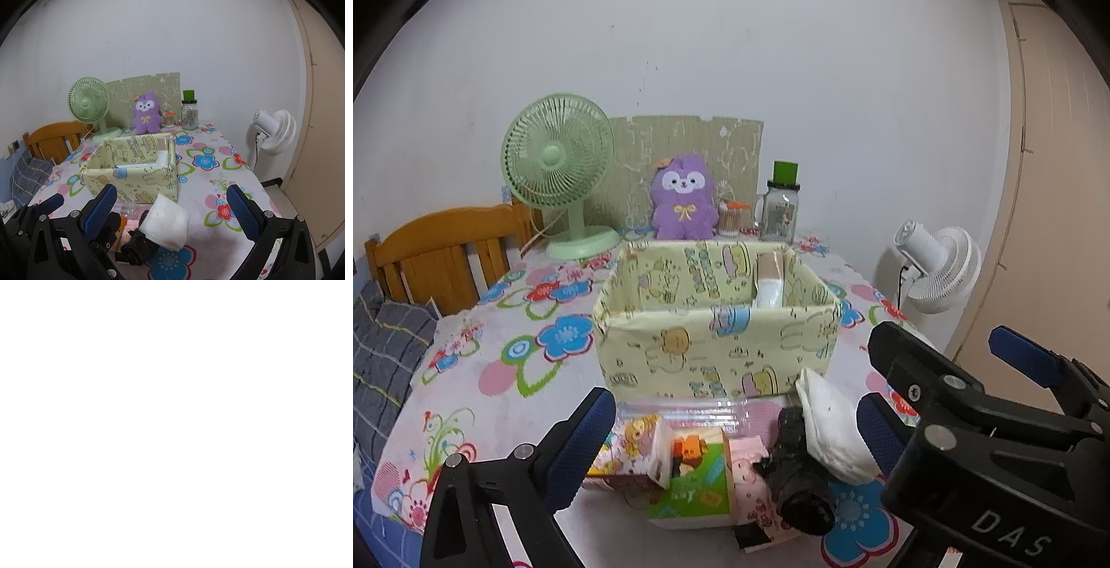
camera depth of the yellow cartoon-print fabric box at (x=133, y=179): 8.8 in
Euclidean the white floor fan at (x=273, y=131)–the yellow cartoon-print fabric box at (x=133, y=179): 28.4 in
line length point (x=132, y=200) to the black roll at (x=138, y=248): 4.8 in
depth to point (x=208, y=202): 10.0 in
